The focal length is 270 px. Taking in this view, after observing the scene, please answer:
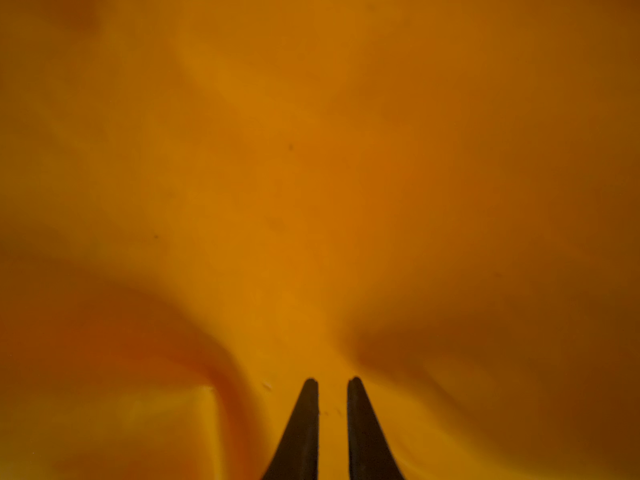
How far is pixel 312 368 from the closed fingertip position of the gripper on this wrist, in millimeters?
16

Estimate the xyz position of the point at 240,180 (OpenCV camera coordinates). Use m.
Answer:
(-0.032, -0.022, 0.108)

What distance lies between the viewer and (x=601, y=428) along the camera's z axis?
0.082 metres

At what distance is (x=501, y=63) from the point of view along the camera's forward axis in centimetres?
8.1

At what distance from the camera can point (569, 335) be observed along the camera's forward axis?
0.083 metres

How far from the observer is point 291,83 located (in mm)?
98

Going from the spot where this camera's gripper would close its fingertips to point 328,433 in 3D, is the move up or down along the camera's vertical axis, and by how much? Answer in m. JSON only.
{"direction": "down", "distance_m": 0.024}

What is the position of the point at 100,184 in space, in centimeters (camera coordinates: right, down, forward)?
(-9.8, -2.3, 12.4)

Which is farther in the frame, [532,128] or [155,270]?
[155,270]

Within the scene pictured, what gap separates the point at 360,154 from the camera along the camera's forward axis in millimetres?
96

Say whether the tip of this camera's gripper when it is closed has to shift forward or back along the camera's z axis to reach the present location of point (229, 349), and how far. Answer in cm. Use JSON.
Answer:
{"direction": "forward", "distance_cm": 2.5}

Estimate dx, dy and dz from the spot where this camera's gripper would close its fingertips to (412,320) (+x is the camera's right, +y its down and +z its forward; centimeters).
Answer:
(3.1, -2.3, 0.3)

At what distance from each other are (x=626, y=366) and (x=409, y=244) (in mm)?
73

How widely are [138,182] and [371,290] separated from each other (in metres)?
0.108

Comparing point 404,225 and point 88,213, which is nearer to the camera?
point 404,225

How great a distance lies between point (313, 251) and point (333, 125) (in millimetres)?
44

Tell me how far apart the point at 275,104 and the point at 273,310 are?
0.247ft

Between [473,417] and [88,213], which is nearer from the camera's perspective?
[473,417]

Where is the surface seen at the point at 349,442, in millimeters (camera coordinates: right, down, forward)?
(9, 54, 77)

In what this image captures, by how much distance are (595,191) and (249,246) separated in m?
0.118

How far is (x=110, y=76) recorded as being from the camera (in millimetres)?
113

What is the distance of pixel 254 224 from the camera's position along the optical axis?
109 millimetres

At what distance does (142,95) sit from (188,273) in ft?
0.232

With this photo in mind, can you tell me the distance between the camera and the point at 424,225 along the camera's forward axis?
0.093 metres

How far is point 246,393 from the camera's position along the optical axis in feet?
0.393
